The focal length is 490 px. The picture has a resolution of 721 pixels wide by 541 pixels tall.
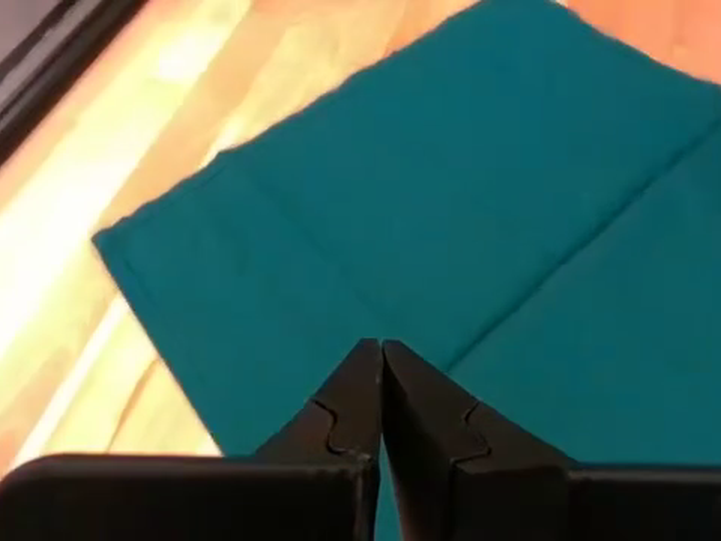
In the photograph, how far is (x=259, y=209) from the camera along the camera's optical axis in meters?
0.341

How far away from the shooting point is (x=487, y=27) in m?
0.424

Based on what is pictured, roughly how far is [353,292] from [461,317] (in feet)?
0.225

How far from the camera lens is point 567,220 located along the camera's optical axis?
33.4 cm

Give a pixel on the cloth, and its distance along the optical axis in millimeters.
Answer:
(524,196), 343 millimeters

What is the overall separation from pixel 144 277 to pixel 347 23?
11.93 inches

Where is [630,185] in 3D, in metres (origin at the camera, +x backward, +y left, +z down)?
(-0.347, -0.186, -0.059)

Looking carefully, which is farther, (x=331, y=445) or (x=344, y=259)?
(x=344, y=259)

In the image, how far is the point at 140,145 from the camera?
373 mm

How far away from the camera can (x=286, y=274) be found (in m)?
0.317

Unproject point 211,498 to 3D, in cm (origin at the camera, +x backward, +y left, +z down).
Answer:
(-3.5, 1.1, 1.7)

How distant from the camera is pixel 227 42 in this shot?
0.437 m

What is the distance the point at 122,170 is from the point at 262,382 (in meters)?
0.203

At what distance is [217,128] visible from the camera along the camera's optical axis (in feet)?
1.258

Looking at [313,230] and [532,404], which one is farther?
[313,230]

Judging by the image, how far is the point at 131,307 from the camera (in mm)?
304

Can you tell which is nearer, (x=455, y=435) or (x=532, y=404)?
(x=455, y=435)

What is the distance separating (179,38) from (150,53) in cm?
3.1
